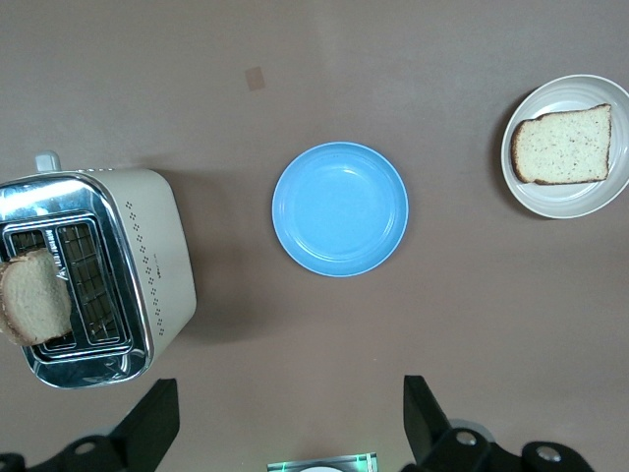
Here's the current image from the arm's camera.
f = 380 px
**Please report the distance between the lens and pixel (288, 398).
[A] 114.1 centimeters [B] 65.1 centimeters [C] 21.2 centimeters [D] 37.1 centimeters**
[B] 65.1 centimeters

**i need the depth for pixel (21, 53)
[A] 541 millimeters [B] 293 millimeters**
[A] 541 millimeters

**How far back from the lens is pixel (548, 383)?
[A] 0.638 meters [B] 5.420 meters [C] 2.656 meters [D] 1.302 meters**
[A] 0.638 meters

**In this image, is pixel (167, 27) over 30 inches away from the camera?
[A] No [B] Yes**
[A] No

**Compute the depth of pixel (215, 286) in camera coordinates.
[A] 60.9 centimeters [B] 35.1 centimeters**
[A] 60.9 centimeters

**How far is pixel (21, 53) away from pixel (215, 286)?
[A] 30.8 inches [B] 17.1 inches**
[B] 17.1 inches

